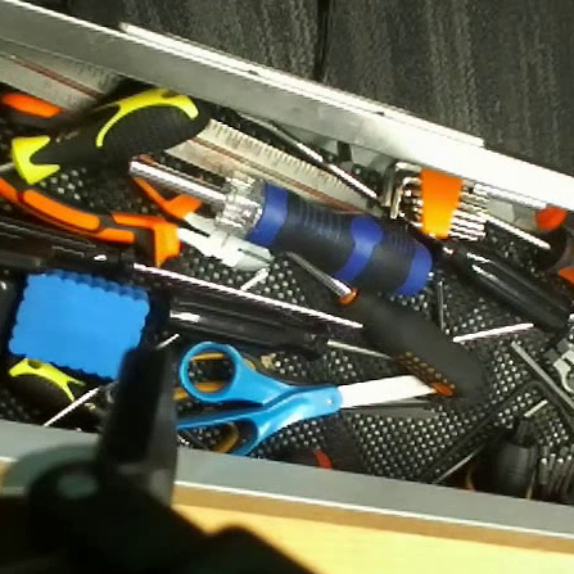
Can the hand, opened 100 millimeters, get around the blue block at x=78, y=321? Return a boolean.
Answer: True
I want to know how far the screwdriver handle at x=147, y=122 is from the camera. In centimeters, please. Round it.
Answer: Approx. 40 centimeters
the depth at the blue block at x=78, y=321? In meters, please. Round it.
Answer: Approx. 0.44 meters
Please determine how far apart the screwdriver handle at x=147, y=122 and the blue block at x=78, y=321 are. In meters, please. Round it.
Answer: Approx. 0.10 meters
